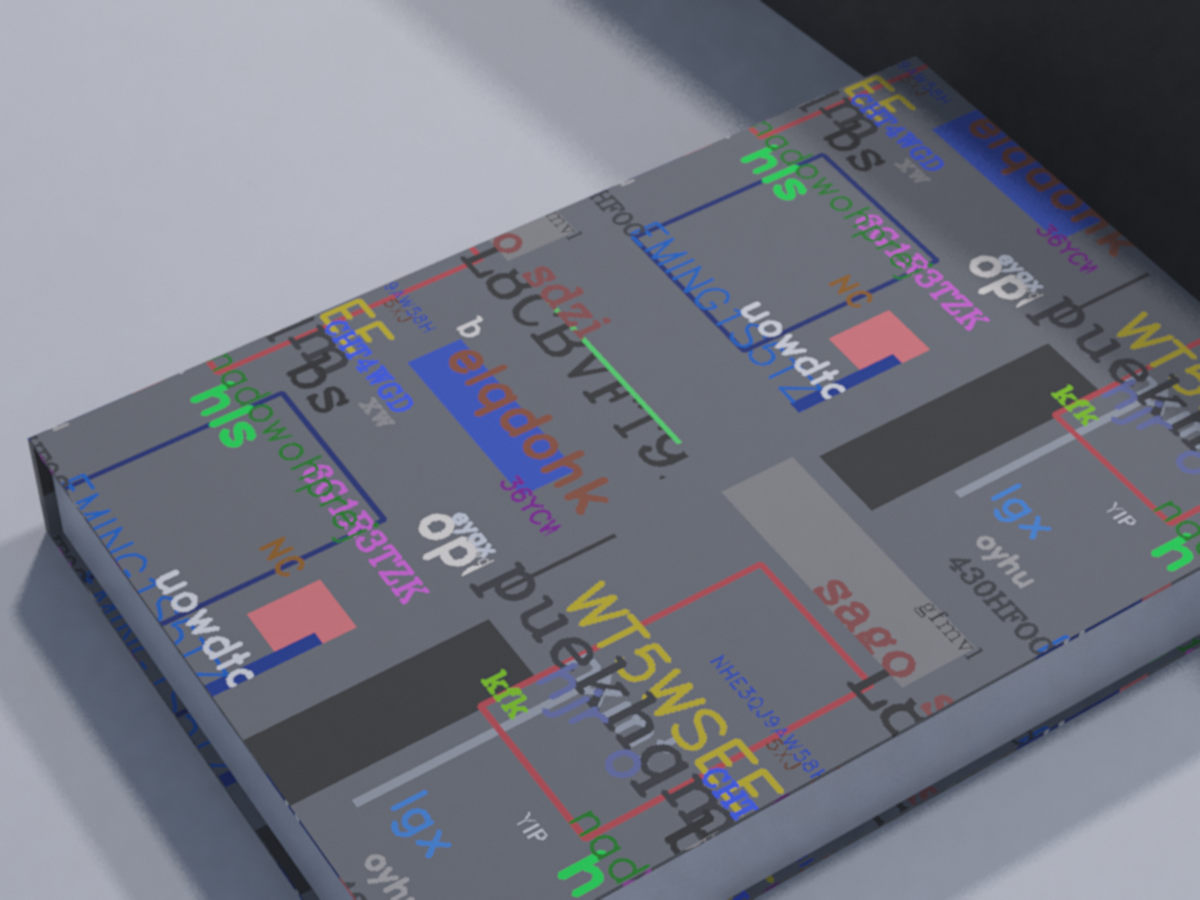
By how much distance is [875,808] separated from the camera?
39.5cm

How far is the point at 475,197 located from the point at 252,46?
60mm

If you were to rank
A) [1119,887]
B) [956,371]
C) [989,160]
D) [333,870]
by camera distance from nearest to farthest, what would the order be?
1. [333,870]
2. [1119,887]
3. [956,371]
4. [989,160]

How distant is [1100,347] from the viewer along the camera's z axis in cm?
43.3

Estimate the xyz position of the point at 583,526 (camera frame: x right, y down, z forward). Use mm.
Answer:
(-2, 11, 406)

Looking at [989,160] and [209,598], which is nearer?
[209,598]

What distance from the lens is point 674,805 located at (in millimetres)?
372

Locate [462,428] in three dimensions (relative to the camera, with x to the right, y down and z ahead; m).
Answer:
(-0.021, -0.003, 0.419)

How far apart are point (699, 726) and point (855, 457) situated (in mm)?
57

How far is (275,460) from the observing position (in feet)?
1.358

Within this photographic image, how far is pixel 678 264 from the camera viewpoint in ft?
1.459

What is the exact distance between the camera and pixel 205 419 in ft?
1.376

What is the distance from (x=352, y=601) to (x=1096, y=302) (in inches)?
5.20

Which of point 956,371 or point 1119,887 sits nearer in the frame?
point 1119,887

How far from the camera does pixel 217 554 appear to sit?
0.401 metres

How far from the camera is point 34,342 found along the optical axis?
46.2 cm

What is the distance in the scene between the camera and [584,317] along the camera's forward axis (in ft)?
1.430

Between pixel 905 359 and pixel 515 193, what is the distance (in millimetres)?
92

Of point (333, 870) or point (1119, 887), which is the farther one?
point (1119, 887)

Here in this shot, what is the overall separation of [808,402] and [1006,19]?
0.299 ft

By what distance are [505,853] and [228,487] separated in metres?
0.078

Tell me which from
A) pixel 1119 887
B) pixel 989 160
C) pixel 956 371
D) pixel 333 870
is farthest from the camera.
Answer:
pixel 989 160

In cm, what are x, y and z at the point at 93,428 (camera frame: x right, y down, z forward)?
(-7.7, -0.3, 41.8)
